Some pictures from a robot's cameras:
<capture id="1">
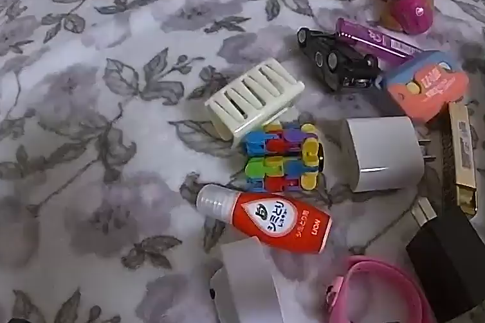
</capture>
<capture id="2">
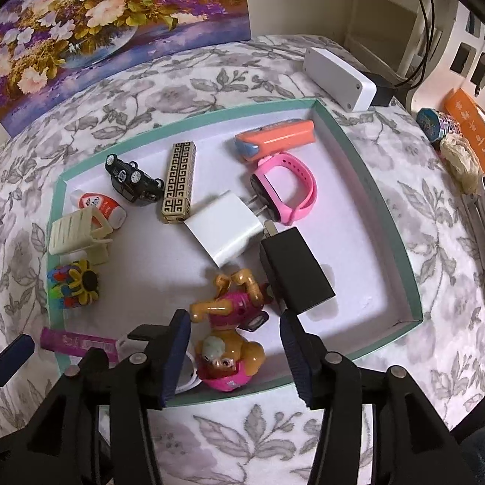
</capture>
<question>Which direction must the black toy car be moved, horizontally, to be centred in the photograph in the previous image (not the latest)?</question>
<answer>left</answer>
